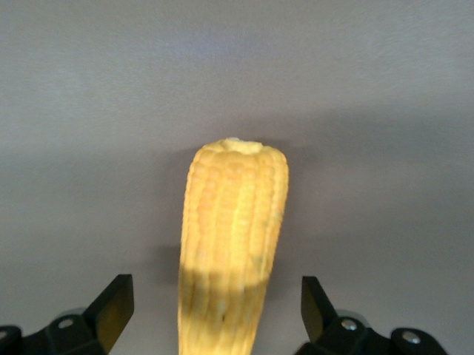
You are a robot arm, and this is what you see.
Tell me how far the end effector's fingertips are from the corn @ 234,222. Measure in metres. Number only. 0.056
